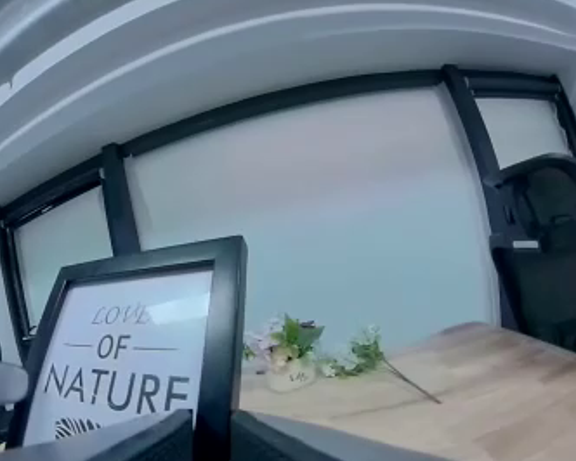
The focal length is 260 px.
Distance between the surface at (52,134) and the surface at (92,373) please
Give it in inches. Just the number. 47.7
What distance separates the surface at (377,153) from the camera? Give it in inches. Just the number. 46.7
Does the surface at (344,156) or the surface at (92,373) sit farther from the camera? surface at (344,156)
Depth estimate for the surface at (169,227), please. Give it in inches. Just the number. 43.6
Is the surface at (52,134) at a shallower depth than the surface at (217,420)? no
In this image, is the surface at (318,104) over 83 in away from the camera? no
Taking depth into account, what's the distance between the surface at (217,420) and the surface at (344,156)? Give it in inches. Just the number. 46.9
